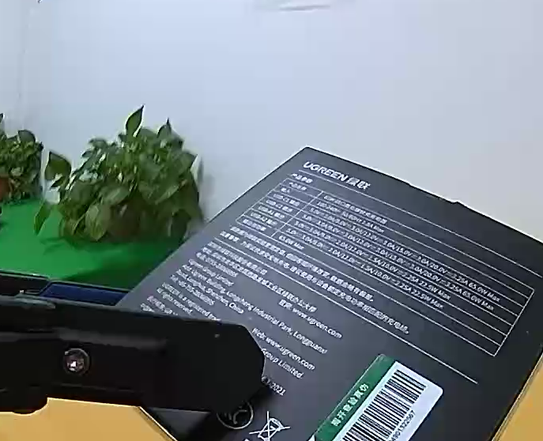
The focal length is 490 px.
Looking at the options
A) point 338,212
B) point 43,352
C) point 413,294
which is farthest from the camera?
point 338,212

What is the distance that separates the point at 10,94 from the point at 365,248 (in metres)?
2.40

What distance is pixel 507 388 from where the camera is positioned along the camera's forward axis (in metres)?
0.10

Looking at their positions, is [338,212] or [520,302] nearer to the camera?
[520,302]

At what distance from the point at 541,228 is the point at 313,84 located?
1.969ft

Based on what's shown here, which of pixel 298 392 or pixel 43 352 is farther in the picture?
pixel 298 392

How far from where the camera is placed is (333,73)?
108.2 centimetres

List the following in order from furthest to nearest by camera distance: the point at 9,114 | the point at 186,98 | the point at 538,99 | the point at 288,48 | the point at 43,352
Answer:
1. the point at 9,114
2. the point at 186,98
3. the point at 288,48
4. the point at 538,99
5. the point at 43,352

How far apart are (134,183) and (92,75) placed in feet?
2.40

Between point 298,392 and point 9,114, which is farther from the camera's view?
point 9,114

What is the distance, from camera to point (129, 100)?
62.64 inches

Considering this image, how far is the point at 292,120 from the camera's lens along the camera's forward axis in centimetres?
117.3

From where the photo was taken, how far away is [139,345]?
0.08 metres

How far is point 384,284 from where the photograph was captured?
0.12m

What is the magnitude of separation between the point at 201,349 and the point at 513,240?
0.09 m

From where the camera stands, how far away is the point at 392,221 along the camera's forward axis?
13.1cm

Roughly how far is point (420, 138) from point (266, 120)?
415 millimetres

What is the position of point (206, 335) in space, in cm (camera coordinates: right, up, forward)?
(-1.2, -2.1, 8.7)

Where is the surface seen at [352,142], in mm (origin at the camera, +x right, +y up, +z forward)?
(175, 179, 1077)

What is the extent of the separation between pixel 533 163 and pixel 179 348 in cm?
90.8

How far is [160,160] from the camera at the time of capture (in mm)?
1313

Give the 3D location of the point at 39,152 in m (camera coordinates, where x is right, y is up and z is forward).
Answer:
(-1.058, 0.363, 2.058)

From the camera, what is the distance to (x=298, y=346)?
109mm
